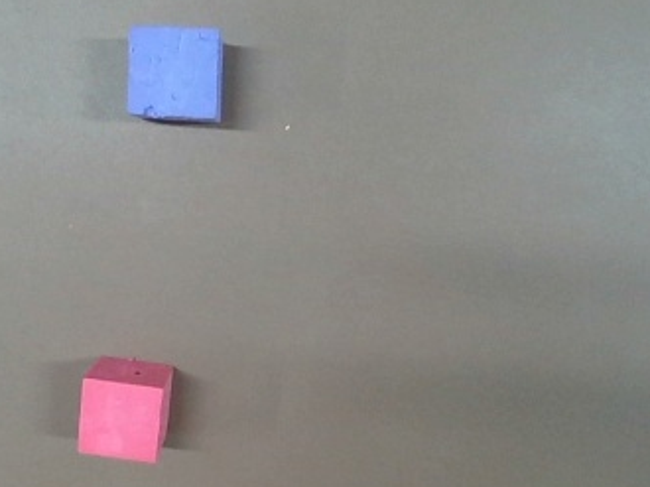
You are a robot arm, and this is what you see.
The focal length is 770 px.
Estimate how far from the lens the purple-blue cube located at (178, 73) is. In inches, please.
=> ~20.3in
Is the pinkish-red cube located at (125, 407)'s width under 2in?
=> nope
Please report the distance between the lens and the pinkish-red cube located at (125, 407). In inches, please.
=> ~22.1in
